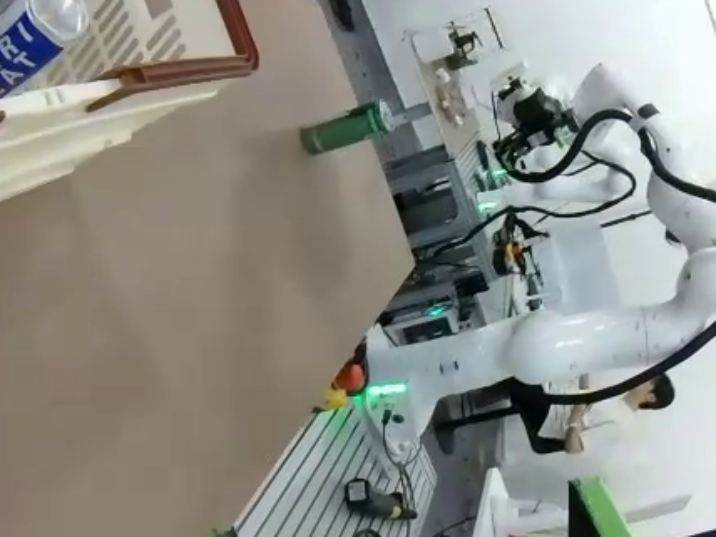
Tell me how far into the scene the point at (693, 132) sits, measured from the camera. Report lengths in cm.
Somewhere near 382 cm.
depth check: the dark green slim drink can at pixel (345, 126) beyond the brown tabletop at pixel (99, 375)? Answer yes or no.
yes
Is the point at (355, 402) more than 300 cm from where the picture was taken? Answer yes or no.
no
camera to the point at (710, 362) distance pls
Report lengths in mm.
Roughly 4008 mm.
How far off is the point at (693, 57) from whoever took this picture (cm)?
It's about 364 cm away.
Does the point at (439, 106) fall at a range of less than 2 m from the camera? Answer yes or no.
no
